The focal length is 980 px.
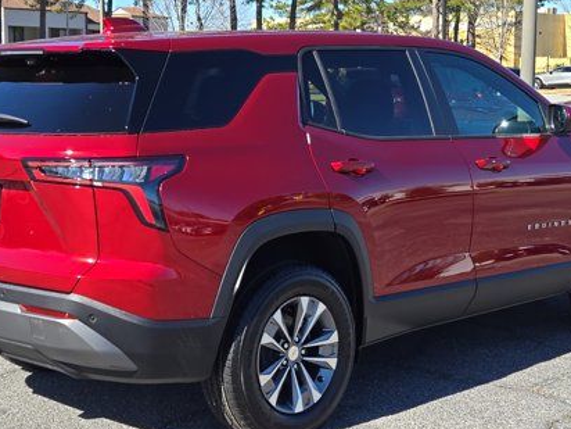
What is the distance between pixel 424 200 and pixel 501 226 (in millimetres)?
630

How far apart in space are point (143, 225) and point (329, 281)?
95cm

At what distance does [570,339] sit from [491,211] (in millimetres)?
1344

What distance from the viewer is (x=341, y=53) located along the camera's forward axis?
4.59 metres

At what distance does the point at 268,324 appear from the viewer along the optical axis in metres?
4.06

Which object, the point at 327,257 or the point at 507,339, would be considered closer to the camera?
the point at 327,257

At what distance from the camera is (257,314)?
3.98m

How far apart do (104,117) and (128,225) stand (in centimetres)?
45

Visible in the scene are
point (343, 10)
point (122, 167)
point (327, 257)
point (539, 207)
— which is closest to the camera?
point (122, 167)

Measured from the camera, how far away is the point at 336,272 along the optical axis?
445 cm

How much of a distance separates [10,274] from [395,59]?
2.13 metres

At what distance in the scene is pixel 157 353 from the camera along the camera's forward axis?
3746mm

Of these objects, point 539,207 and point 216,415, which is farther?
point 539,207

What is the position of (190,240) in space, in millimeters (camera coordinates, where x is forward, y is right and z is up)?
(3732, -362, -100)

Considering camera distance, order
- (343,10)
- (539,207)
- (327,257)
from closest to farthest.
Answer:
(327,257) < (539,207) < (343,10)

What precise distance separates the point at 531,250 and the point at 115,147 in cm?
252

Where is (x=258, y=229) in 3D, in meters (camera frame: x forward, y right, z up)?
(3.92, -0.11, -0.06)

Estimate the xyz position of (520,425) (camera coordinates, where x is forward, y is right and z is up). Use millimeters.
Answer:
(4379, 1048, -939)

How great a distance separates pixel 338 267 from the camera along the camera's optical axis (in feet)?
14.5

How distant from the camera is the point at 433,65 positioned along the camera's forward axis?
16.2 feet

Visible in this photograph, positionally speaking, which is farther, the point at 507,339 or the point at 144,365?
the point at 507,339

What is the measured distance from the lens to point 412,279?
4.59 m

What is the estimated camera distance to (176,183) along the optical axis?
3704 millimetres
